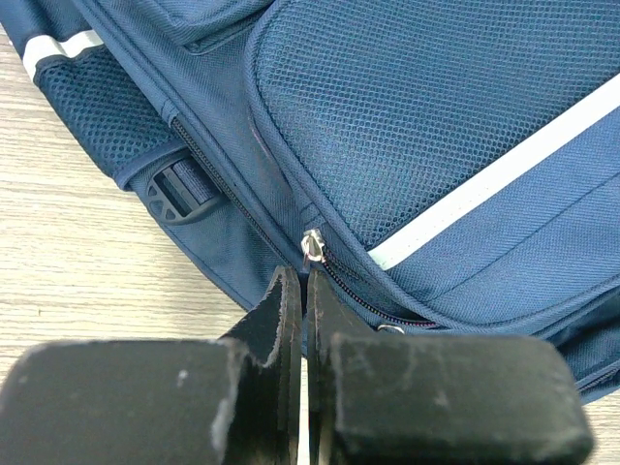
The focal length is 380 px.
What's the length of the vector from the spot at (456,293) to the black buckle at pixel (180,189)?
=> It's about 5.5 inches.
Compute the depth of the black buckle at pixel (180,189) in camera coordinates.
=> About 7.6 inches.
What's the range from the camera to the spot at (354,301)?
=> Roughly 6.4 inches.
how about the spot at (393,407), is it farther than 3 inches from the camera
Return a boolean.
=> False
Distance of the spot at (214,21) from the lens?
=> Somewhere near 5.9 inches.
